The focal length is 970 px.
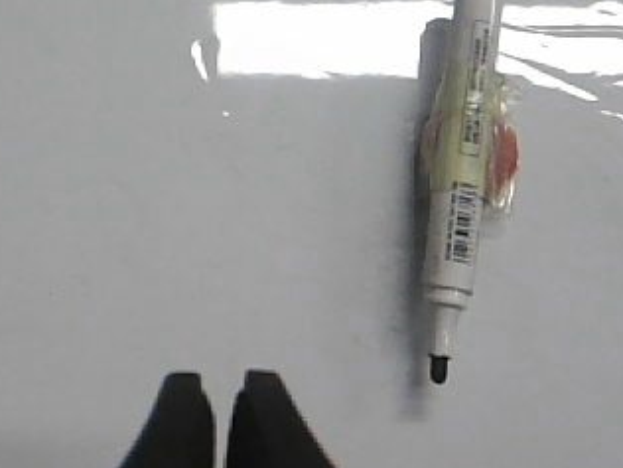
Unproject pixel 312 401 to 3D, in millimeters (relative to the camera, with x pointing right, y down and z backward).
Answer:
(0, 49, -291)

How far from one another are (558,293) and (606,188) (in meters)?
0.039

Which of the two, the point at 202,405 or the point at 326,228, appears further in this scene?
the point at 326,228

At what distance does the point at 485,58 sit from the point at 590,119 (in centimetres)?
5.2

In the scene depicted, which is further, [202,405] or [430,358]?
[430,358]

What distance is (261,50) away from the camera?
12.22 inches

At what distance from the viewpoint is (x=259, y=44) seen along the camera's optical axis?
31.1 cm

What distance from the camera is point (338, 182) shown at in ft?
1.002

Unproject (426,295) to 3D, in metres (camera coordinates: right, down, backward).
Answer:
(0.033, 0.017, -0.284)

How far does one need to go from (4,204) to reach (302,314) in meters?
0.096

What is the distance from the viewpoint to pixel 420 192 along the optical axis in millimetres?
306

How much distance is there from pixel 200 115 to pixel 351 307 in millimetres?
76

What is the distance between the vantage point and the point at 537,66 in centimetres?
32.6

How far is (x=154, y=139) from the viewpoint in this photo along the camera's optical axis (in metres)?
0.299

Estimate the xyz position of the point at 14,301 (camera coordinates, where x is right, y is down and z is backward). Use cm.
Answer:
(-8.7, 2.0, -28.2)

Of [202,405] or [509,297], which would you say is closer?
[202,405]

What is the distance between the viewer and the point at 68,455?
27.5 centimetres

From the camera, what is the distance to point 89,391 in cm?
28.0

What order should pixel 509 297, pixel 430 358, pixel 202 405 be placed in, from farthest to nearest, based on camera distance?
pixel 509 297 → pixel 430 358 → pixel 202 405

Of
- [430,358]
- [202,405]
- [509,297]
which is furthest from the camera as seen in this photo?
[509,297]

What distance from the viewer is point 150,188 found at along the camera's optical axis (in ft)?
0.968

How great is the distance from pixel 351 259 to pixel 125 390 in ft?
0.257

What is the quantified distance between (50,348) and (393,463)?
105 mm
